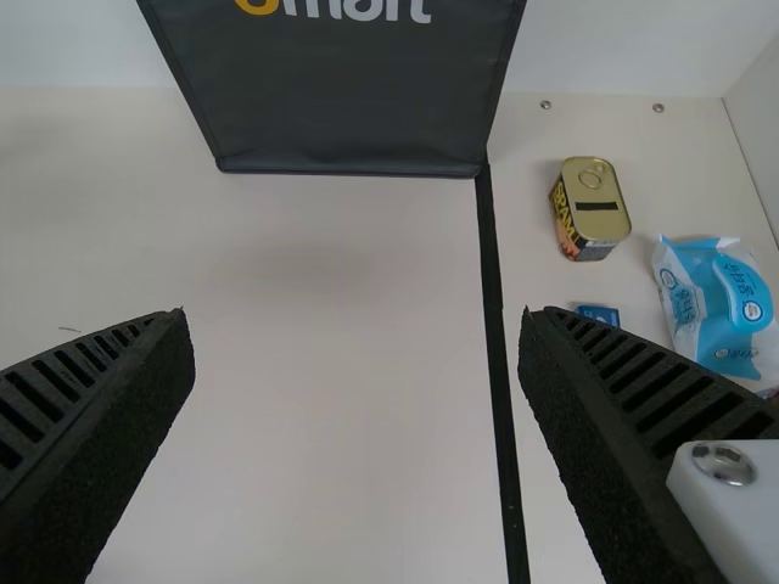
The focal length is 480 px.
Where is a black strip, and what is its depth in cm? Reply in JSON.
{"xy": [515, 540], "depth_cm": 38.6}
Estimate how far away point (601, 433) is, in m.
0.074
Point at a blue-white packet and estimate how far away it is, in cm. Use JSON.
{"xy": [715, 295], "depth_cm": 42.1}
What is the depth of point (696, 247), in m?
0.456
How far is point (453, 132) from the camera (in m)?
0.482
